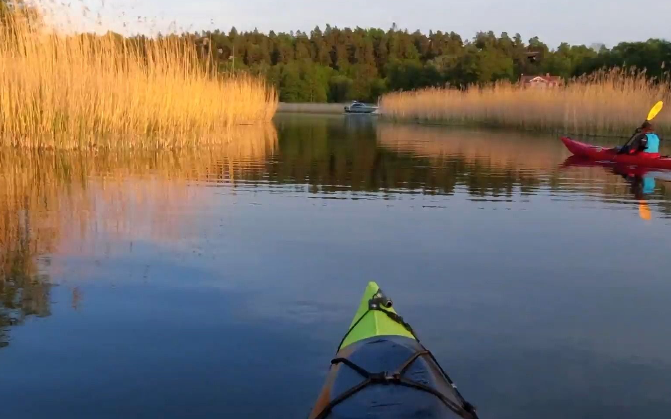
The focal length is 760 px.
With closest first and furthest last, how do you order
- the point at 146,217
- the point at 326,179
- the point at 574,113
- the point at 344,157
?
the point at 146,217
the point at 326,179
the point at 344,157
the point at 574,113

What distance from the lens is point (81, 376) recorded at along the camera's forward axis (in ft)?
11.6

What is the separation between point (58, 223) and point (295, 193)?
3280mm

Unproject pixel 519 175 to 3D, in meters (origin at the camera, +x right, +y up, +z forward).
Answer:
(2.87, 0.53, 11.78)

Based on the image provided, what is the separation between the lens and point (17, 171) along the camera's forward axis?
987cm

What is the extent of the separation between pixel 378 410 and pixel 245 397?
3.60 feet

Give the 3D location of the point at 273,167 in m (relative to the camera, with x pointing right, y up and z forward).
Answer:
(-1.02, 0.70, 12.55)

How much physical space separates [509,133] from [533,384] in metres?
22.8

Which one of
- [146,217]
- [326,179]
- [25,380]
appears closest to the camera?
[25,380]

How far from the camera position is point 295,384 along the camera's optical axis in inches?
138

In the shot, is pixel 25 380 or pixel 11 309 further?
pixel 11 309

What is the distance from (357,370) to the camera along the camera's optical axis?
2719 mm

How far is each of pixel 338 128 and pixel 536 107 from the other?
808 cm

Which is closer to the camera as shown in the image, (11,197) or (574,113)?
(11,197)

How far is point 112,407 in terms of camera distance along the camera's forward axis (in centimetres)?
323

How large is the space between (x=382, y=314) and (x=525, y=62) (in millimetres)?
63783

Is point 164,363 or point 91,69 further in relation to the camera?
point 91,69

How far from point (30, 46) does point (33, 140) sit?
4.72ft

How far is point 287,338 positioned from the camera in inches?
162

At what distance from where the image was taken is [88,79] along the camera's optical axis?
12.0m

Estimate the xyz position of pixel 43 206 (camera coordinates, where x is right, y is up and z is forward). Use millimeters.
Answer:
(-2849, 32, 7534)

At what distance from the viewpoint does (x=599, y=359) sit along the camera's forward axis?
3.85m

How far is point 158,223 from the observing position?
702 centimetres
